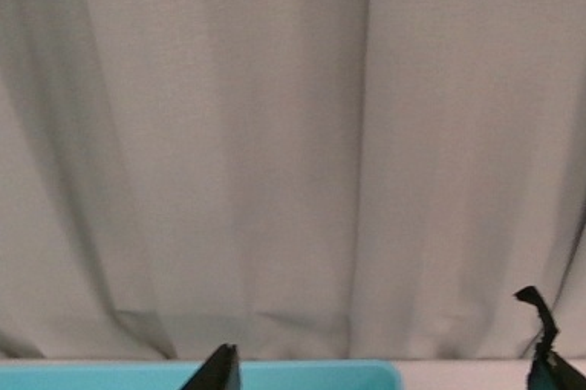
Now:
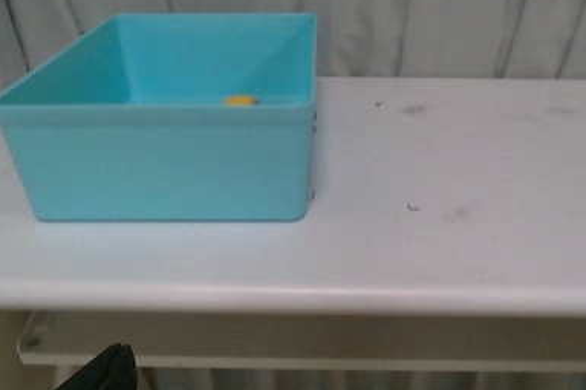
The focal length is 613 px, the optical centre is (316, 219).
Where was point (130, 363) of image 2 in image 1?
on the gripper
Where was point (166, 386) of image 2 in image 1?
out of view
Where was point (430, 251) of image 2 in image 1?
out of view
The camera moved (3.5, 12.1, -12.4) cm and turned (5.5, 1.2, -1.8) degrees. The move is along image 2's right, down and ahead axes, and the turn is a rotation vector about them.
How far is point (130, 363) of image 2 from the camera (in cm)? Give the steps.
Same point in image 1: it moves with the camera, so can't triangulate
Estimated depth ≈ 9.9 cm
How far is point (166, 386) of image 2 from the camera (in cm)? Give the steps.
Same point in image 1: out of view, so can't triangulate
Estimated depth ≈ 96.2 cm
